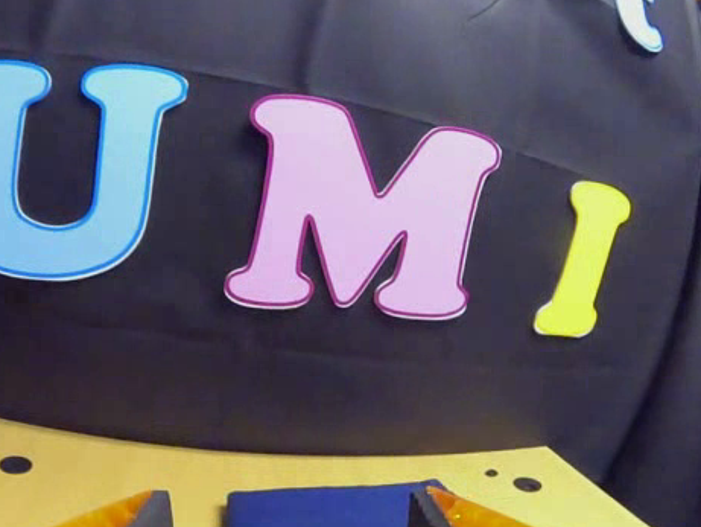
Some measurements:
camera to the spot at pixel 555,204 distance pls About 74.8 cm.
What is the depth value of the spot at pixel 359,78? It's about 62.3 cm away.
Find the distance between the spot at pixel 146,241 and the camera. Roughly 58.6 cm.
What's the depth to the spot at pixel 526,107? Depth: 70.5 cm.
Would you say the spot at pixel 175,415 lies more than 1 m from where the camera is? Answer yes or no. No
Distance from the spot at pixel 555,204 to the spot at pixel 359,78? Approximately 38.8 cm.
